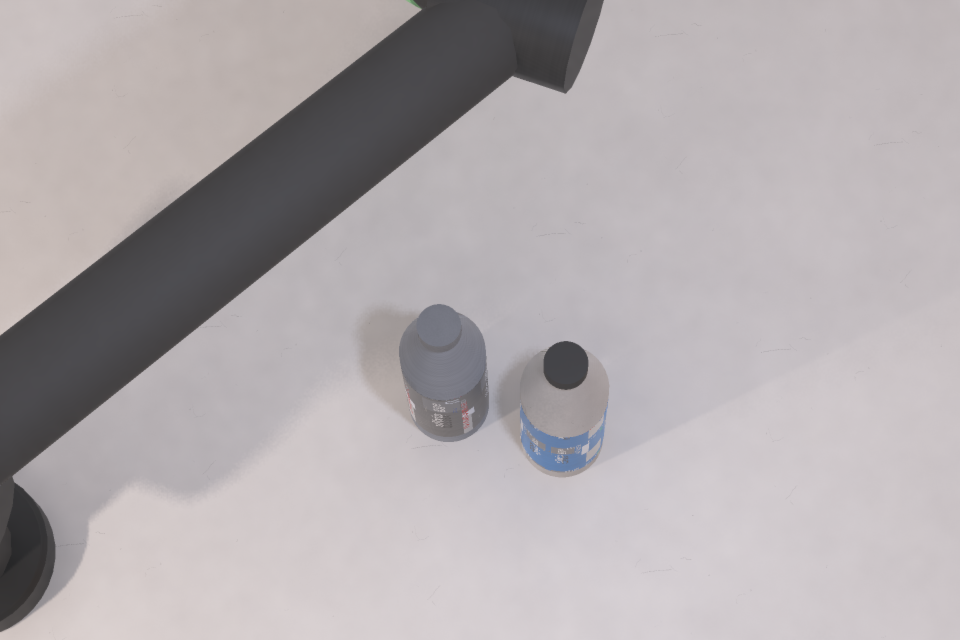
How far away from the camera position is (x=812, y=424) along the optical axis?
1566 mm

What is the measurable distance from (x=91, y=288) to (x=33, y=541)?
1.079 ft

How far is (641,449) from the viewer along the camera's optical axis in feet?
5.13

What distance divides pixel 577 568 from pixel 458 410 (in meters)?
0.15

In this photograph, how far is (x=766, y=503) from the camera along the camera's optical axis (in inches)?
60.92

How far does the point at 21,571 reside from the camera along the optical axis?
1508 mm

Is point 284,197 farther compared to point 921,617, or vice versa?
point 921,617

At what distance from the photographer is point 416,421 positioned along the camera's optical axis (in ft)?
5.10

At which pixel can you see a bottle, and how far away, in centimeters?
[445,374], 143.0 centimeters

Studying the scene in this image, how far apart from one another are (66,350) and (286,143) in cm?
18.8

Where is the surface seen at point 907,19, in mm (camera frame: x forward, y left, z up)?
(1669, -341, 240)

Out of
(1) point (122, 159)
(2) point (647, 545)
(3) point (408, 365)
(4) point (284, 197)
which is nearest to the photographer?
(4) point (284, 197)

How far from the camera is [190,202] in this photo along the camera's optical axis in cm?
128.4

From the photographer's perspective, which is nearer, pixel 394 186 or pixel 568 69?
pixel 568 69

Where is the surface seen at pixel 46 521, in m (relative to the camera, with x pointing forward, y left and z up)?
(1.537, 0.319, -0.148)

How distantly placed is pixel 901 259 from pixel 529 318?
290 mm

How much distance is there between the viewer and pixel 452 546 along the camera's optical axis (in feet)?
5.06

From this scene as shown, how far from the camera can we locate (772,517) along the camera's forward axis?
5.065 ft
